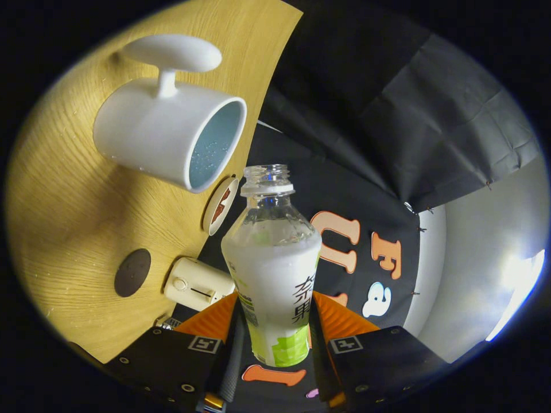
How far is the point at column 351, row 338 from me, looking through this camera? Answer: I'd estimate 2.4 inches.
Which has more distance from the camera: the point at column 420, row 214 or the point at column 394, row 215? Answer: The more distant is the point at column 420, row 214.
Which is at a greater distance from the camera, the point at column 368, row 170 or the point at column 166, row 229? Answer: It would be the point at column 368, row 170.
Depth reading at the point at column 176, row 170? Answer: Around 3.1 inches.
Guess how far the point at column 170, row 279 is from the lens. Answer: About 12.3 inches from the camera.
